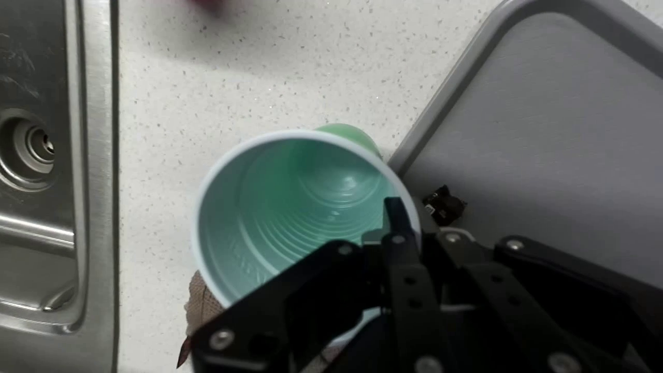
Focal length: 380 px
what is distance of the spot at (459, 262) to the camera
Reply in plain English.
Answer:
The depth is 11.2 cm.
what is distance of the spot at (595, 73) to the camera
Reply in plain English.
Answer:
The depth is 28.6 cm.
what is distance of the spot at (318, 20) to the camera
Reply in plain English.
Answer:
The depth is 29.8 cm.
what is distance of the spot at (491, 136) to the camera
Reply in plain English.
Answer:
The depth is 30.9 cm.
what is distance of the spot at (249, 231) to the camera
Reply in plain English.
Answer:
The depth is 19.3 cm.
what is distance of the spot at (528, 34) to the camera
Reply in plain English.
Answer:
The depth is 28.3 cm.
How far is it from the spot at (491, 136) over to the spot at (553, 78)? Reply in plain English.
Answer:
~6.1 cm
